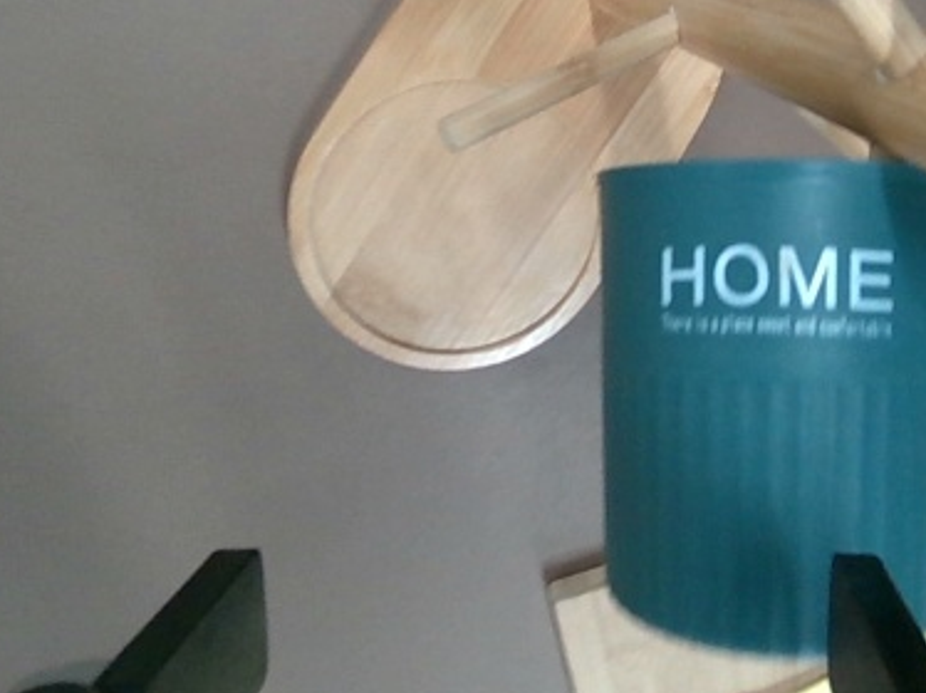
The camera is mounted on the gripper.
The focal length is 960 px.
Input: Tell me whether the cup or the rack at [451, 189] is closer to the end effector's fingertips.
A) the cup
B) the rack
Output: A)
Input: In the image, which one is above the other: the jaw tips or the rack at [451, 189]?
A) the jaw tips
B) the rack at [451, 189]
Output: B)
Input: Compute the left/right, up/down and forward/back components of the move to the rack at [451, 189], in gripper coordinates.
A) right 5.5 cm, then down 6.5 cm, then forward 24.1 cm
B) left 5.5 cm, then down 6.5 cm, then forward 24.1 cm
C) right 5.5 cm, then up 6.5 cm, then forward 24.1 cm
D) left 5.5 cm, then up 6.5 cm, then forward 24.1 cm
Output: D)
